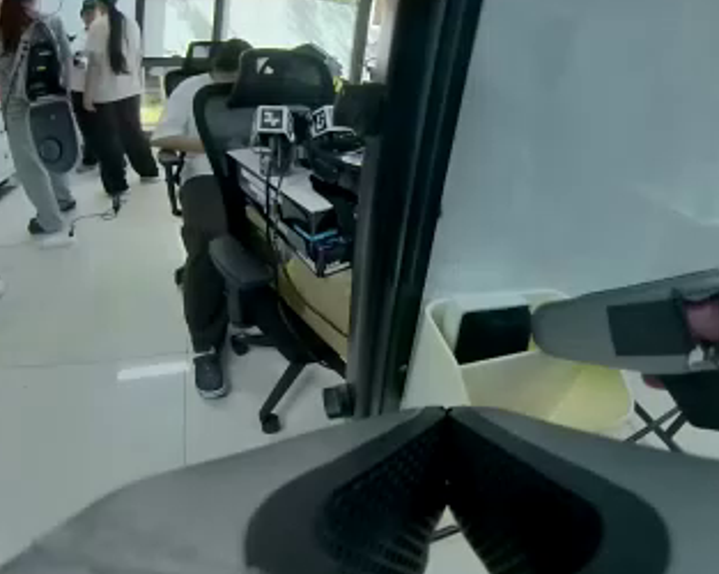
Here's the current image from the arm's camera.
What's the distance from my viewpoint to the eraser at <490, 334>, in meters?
Somewhere near 0.221 meters.
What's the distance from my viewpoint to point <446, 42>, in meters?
Somewhere near 0.120 meters.
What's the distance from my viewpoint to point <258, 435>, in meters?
Somewhere near 1.229 meters.
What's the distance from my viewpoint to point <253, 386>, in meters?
Somewhere near 1.377 meters.
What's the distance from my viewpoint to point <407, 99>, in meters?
Somewhere near 0.129 meters.
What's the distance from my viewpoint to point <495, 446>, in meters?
Somewhere near 0.082 meters.
